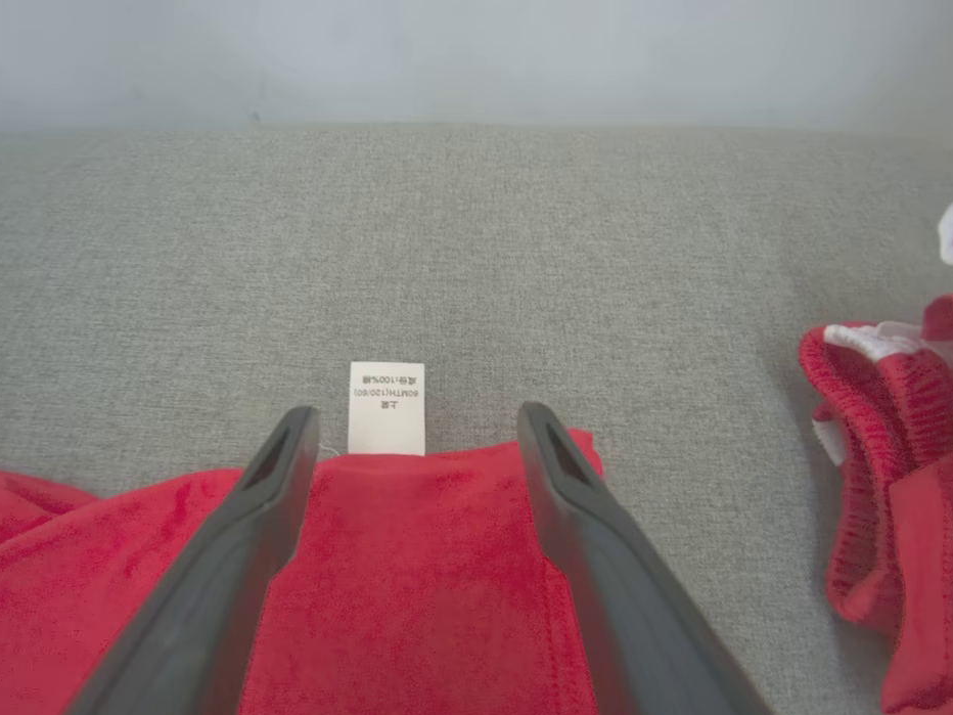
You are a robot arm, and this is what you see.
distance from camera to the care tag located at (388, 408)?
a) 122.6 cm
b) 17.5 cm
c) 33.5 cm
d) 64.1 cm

b

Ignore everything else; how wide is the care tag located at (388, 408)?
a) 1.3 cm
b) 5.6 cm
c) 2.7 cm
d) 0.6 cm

c

